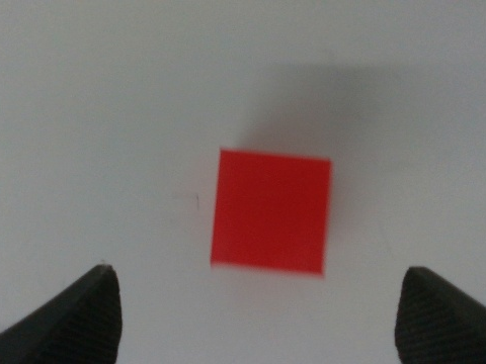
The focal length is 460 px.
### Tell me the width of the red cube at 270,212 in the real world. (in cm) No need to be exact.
Around 5 cm

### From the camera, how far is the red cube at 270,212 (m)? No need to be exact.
Around 0.20 m

